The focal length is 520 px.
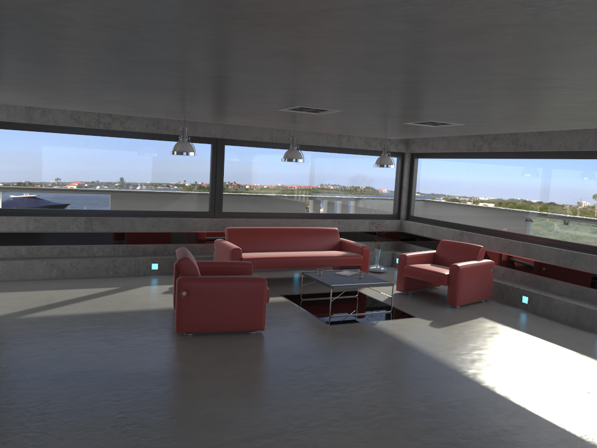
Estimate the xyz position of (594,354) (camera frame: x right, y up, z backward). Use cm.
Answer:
(345, -152, -602)

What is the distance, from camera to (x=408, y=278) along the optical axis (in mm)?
8536

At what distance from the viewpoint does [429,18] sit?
227cm

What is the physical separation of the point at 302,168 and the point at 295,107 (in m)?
4.70

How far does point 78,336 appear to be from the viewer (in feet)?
18.7

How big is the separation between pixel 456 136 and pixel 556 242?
9.44ft

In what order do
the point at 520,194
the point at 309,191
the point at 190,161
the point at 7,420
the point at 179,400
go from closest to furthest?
1. the point at 7,420
2. the point at 179,400
3. the point at 520,194
4. the point at 190,161
5. the point at 309,191

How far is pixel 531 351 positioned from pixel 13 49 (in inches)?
232

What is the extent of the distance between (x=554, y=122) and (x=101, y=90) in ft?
16.2

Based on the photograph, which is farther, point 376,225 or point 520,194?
point 376,225

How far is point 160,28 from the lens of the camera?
2.67 metres

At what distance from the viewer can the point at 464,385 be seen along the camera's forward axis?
4.93 meters

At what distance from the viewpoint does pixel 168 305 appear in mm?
7141

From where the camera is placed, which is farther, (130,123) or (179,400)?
(130,123)

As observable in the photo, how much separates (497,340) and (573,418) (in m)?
2.01

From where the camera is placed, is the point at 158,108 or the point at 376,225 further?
the point at 376,225

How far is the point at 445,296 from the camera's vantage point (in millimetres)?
8565

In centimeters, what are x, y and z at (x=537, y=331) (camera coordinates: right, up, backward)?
(318, -142, -686)

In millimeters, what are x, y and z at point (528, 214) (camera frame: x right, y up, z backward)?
(3842, 161, -8636)

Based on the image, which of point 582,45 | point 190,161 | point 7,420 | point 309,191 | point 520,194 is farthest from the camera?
point 309,191

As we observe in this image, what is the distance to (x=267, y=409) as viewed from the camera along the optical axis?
4.22 metres

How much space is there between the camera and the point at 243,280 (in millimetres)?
5990

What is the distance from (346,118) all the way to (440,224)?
15.4ft
